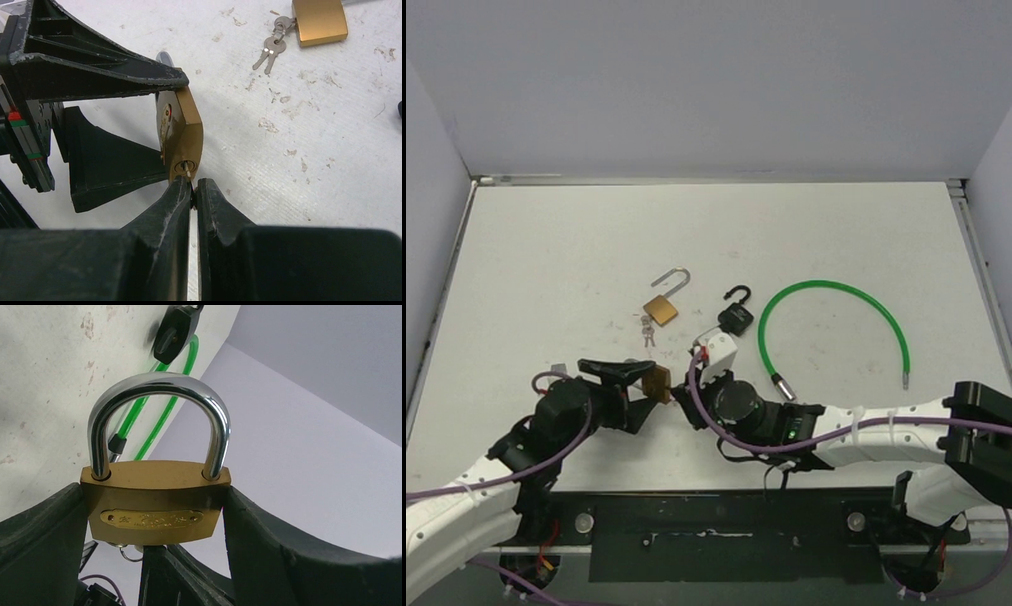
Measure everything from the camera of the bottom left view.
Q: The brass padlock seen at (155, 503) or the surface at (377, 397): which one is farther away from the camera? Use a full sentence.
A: Looking at the brass padlock seen at (155, 503) and the surface at (377, 397), the one further back is the surface at (377, 397).
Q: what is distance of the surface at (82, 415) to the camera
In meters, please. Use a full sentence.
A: The surface at (82, 415) appears at a camera distance of 0.244 m.
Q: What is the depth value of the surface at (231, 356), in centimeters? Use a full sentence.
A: The surface at (231, 356) is at a depth of 95.7 cm.
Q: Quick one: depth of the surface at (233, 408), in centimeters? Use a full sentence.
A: The distance from the camera to the surface at (233, 408) is 92.9 cm.
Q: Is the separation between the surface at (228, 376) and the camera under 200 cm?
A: yep
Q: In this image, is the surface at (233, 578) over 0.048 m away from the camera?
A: yep
